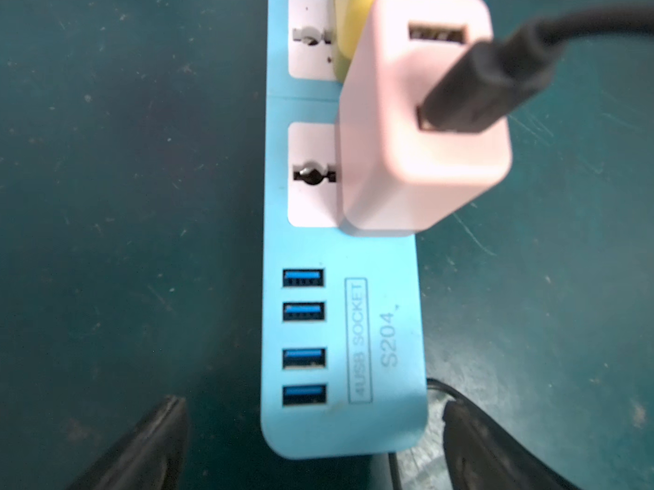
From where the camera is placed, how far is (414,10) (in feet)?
0.210

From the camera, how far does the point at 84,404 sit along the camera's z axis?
10.2 cm

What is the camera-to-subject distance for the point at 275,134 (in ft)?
0.325

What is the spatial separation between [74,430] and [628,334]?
0.709ft

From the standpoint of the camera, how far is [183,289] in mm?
114

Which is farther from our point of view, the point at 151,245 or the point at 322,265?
the point at 151,245

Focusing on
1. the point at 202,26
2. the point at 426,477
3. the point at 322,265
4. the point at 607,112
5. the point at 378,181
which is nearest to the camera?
the point at 378,181

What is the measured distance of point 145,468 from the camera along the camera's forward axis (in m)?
0.068

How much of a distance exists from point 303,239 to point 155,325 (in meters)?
0.064

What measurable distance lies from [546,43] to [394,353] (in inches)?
2.89

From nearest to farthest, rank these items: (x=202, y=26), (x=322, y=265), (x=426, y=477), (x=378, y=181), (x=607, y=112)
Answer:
(x=378, y=181) < (x=322, y=265) < (x=426, y=477) < (x=202, y=26) < (x=607, y=112)

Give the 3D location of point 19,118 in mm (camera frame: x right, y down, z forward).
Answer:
(-120, -46, 117)

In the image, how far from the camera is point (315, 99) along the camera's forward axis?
10.3 cm

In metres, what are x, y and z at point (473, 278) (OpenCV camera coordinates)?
(0.060, 0.013, 0.131)

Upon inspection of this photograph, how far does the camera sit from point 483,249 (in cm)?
13.4

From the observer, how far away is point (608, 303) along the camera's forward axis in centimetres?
13.8

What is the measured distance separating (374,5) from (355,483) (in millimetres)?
134

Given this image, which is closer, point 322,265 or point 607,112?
point 322,265

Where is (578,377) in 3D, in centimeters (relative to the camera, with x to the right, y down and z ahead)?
(10.2, 5.0, 13.0)

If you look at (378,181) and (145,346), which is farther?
(145,346)

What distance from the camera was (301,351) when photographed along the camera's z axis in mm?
88

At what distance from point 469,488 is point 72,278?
142 millimetres
